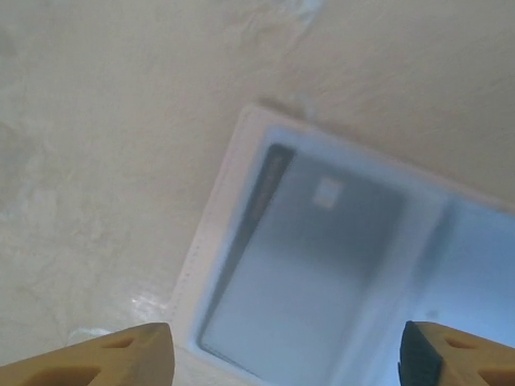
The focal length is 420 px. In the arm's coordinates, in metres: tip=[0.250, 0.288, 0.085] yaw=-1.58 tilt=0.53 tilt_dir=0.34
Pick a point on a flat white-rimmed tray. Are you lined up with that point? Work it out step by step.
Flat white-rimmed tray: pixel (215, 226)
Where the gripper would land: (324, 285)
Offset right in the picture ~ -0.045 m
Offset up in the picture ~ 0.023 m
Picture right, in the arm's axes = (cos(yaw), sin(yaw)) = (cos(-1.58), sin(-1.58)) = (-0.009, -1.000)
Picture up, in the arm's axes = (-sin(yaw), cos(yaw)) = (1.000, -0.009)
Move = offset right * picture right + offset up * picture up = -0.045 * (-0.009, -1.000) + 0.023 * (1.000, -0.009) = (0.023, 0.045) m
New position = tip + move = (0.250, 0.288) + (0.023, 0.045) = (0.273, 0.333) m
Length of the move = sqrt(0.023**2 + 0.045**2) = 0.051 m
Lined up (within 0.02 m)? 0.051 >= 0.02, so no
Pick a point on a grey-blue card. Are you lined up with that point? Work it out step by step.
Grey-blue card: pixel (299, 258)
Where the gripper would land: (324, 285)
Offset right in the picture ~ -0.010 m
Offset up in the picture ~ 0.010 m
Picture right, in the arm's axes = (cos(yaw), sin(yaw)) = (cos(-1.58), sin(-1.58)) = (-0.009, -1.000)
Picture up, in the arm's axes = (-sin(yaw), cos(yaw)) = (1.000, -0.009)
Move = offset right * picture right + offset up * picture up = -0.010 * (-0.009, -1.000) + 0.010 * (1.000, -0.009) = (0.010, 0.010) m
New position = tip + move = (0.250, 0.288) + (0.010, 0.010) = (0.260, 0.298) m
Length of the move = sqrt(0.010**2 + 0.010**2) = 0.014 m
Lined up (within 0.02 m)? 0.014 < 0.02, so yes
